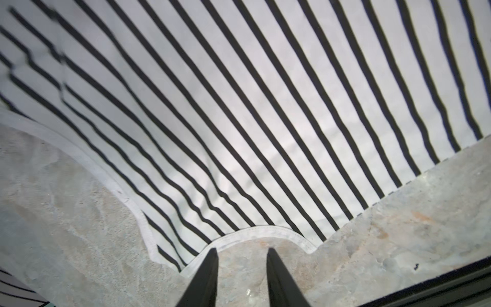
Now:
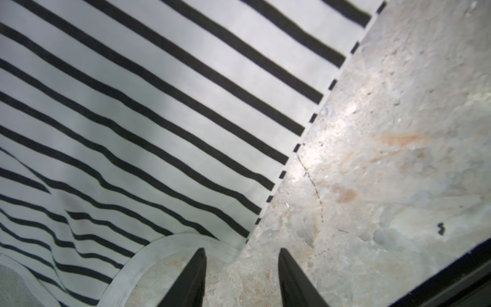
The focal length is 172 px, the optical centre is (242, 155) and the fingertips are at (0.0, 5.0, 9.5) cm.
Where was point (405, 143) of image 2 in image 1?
[423, 220]
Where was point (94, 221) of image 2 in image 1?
[226, 200]
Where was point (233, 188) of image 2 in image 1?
[330, 212]
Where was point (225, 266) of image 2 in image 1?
[293, 254]
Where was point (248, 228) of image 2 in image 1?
[326, 237]
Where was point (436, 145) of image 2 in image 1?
[435, 226]
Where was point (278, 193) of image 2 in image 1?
[350, 222]
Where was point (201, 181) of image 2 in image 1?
[316, 202]
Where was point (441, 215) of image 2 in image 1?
[419, 259]
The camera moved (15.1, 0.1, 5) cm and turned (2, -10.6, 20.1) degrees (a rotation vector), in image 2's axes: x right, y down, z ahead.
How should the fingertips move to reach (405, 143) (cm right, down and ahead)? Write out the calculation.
Match in image 1: (423, 220)
Lens distortion: small
Without the rotation = (423, 220) rotated by (-2, 10.6, -20.1) degrees = (527, 154)
Parallax in x = 527 − 405 = 122 px
Pixels from centre = 527 − 242 = 285 px
Depth = (focal length × move right − pixels from centre × move ahead) ÷ parallax = (172 × 15.1 − 285 × 5) ÷ 122 = (2597.2 − 1425) ÷ 122 = 1172.2 ÷ 122 = 9.6 cm
Right of the camera = (x − centre x) × depth ÷ focal length = (405 − 242) × 9.6 ÷ 172 = 9.1 cm
Down from the camera = (y − centre y) × depth ÷ focal length = (143 − 155) × 9.6 ÷ 172 = -0.7 cm
From the fingertips = (right, down, depth) − fingertips = (9.1, -0.7, 9.6) − (0.0, 5.0, 9.5) = (9.1, -5.7, 0.1) cm
If I closed now, would that point be between the fingertips? no
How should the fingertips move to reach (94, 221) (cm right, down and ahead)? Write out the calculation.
Match in image 1: (226, 200)
Lens distortion: small
Without the rotation = (226, 200) rotated by (-2, 10.6, -20.1) degrees = (275, 204)
Parallax in x = 275 − 94 = 181 px
Pixels from centre = 275 − 242 = 33 px
Depth = (focal length × move right − pixels from centre × move ahead) ÷ parallax = (172 × 15.1 − 33 × 5) ÷ 181 = (2597.2 − 165) ÷ 181 = 2432.2 ÷ 181 = 13.4 cm
Right of the camera ≈ -11.6 cm
Down from the camera ≈ 4.9 cm
From the fingertips = (right, down, depth) − fingertips = (-11.6, 4.9, 13.4) − (0.0, 5.0, 9.5) = (-11.6, -0.1, 3.9) cm
If I closed now, would that point be between the fingertips? no
